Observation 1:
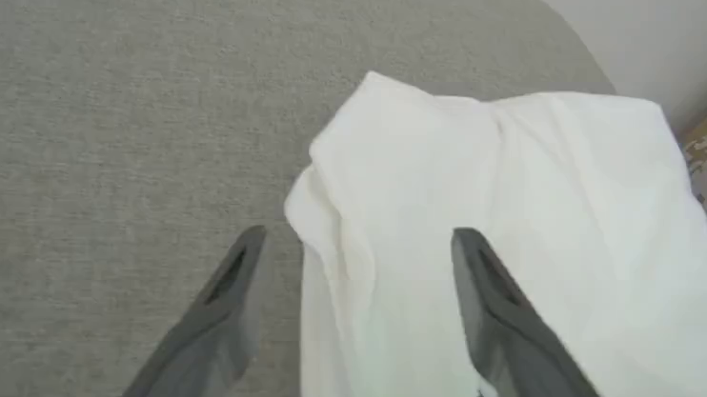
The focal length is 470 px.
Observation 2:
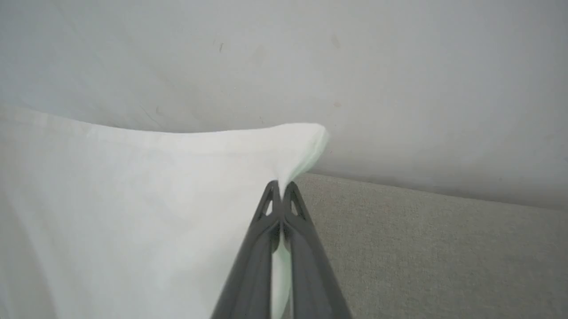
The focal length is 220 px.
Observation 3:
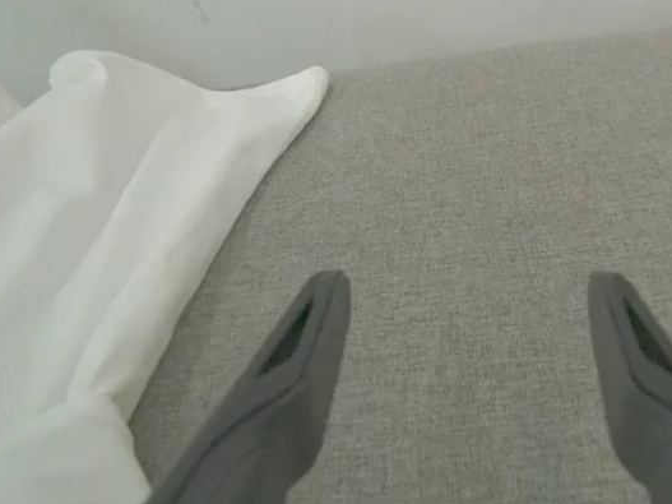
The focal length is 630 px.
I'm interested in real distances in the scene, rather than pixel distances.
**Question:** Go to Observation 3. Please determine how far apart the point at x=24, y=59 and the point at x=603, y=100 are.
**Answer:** The distance separating the point at x=24, y=59 and the point at x=603, y=100 is roughly 46.5cm.

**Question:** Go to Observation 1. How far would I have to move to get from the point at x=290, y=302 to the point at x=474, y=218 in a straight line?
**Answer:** distance from the point at x=290, y=302 to the point at x=474, y=218 is roughly 6.8cm

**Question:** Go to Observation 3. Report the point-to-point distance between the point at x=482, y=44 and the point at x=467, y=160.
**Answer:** From the point at x=482, y=44 to the point at x=467, y=160 it is 26.8cm.

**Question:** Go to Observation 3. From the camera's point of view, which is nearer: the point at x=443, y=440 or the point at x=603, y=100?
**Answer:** Between the point at x=603, y=100 and the point at x=443, y=440, the nearer to the camera turns out to be the point at x=443, y=440.

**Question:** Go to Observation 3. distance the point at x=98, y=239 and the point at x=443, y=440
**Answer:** Measured point to point, the point at x=98, y=239 and the point at x=443, y=440 are 16.4cm apart.

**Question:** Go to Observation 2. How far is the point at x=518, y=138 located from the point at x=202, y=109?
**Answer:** A straight line from the point at x=518, y=138 to the point at x=202, y=109 would be 47.0cm long.

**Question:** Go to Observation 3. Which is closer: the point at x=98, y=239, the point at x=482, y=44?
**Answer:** Out of the point at x=98, y=239 and the point at x=482, y=44, closest to the camera is the point at x=98, y=239.

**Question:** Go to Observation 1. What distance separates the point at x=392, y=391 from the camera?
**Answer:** The range from the camera to the point at x=392, y=391 is 13.3cm.

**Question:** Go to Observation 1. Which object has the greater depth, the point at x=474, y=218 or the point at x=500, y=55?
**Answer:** Comparing how far the point at x=474, y=218 and the point at x=500, y=55 are from the camera, the farther is the point at x=500, y=55.

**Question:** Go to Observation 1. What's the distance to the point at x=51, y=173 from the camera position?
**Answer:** The depth of the point at x=51, y=173 is 16.2cm.

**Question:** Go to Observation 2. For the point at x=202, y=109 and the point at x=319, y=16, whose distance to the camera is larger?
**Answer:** Comparing the point at x=202, y=109 with the point at x=319, y=16, the object at greater depth is the point at x=202, y=109.

